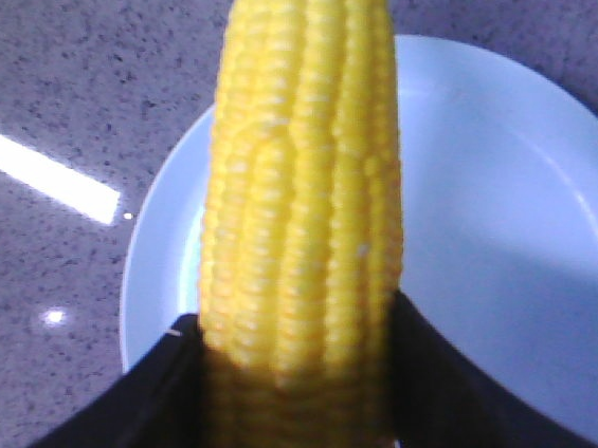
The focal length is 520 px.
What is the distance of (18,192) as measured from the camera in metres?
0.27

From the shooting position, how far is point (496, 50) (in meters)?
0.18

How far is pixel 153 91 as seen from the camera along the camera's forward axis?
24.1 centimetres

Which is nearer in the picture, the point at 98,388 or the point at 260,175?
the point at 260,175

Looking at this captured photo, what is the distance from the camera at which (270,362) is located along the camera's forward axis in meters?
0.09

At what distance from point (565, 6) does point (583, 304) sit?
9.9 cm

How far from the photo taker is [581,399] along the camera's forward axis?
6.42 inches

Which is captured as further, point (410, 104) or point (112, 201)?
point (112, 201)

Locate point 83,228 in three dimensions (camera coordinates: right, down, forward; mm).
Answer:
(-103, 2, 249)

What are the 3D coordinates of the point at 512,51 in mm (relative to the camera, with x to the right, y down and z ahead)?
(74, -60, 183)

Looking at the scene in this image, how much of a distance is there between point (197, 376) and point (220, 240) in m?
0.03

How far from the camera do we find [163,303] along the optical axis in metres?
0.21

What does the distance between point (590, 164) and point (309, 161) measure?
10.1 cm

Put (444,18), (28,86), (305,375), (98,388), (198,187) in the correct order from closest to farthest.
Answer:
1. (305,375)
2. (444,18)
3. (198,187)
4. (98,388)
5. (28,86)

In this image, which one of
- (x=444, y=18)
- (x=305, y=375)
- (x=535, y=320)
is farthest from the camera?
(x=444, y=18)

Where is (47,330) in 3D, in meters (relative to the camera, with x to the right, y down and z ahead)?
(-0.120, 0.051, 0.250)

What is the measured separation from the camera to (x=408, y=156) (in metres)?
0.19

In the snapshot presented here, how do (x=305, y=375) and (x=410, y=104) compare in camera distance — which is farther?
(x=410, y=104)

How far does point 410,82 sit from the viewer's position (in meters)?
0.18

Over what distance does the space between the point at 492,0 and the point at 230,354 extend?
0.16 meters

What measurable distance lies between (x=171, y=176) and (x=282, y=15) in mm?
118

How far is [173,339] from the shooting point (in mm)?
96

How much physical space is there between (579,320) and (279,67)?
126mm
